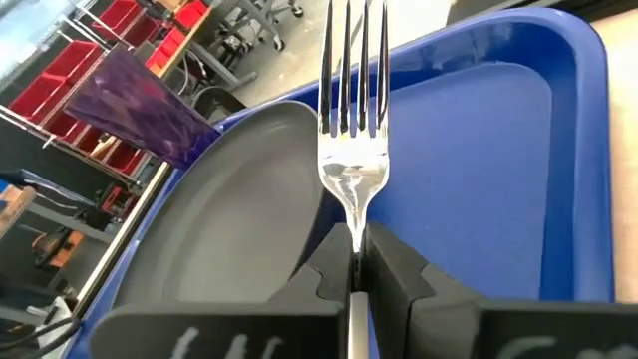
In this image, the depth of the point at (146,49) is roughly 3145 mm.
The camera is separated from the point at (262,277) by 230 mm.
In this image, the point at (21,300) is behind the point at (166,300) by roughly 2342 mm.
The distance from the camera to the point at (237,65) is 4299 mm.
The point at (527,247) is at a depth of 136 mm.
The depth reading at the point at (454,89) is 216 mm.
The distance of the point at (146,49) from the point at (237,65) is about 1329 mm.
